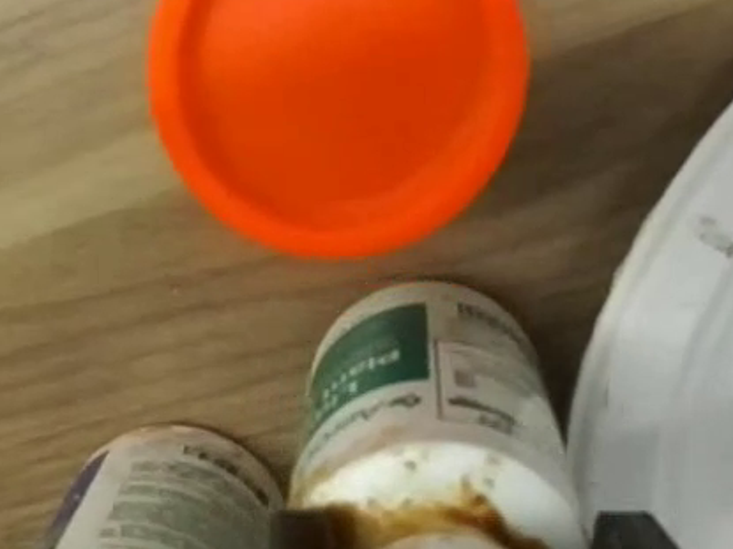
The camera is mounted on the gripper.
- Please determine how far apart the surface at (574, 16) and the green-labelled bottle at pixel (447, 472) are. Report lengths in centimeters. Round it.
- around 9 centimeters
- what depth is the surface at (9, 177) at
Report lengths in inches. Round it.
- around 9 inches
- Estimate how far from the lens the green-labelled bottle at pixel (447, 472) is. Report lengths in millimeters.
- around 163 millimeters
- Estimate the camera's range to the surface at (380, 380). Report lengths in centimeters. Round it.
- around 19 centimeters
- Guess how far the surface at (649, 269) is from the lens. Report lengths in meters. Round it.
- around 0.22 meters
